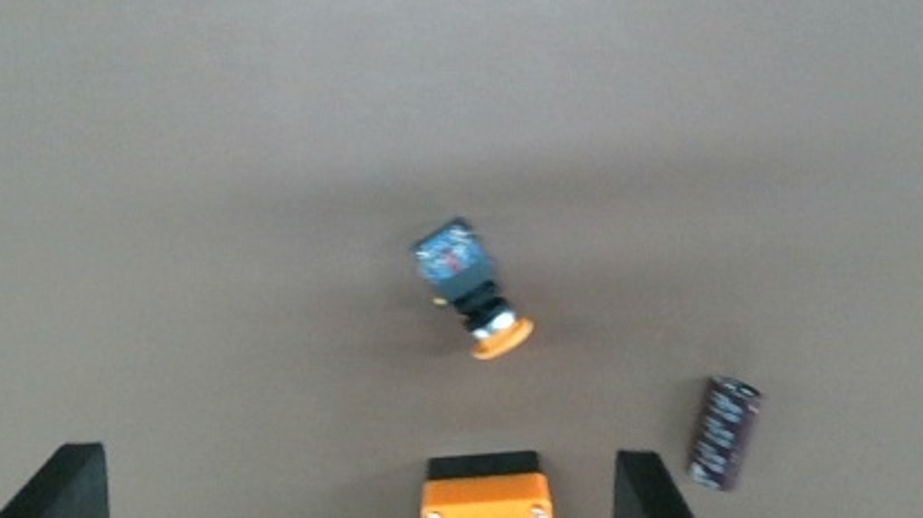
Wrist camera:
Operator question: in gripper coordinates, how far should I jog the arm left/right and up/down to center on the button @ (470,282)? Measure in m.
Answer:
It's 0.040m to the right and 0.054m down in the gripper's frame.
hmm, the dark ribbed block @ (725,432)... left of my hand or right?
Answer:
For the dark ribbed block @ (725,432), it's right.
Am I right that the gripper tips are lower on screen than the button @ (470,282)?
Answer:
Yes.
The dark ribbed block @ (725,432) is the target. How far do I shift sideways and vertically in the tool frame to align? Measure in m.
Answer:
Go 0.193m to the right and 0.145m down.
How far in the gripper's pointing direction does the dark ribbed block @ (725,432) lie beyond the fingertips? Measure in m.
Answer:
0.336m from the fingertips.
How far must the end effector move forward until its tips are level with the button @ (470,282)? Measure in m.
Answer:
0.343m ahead.
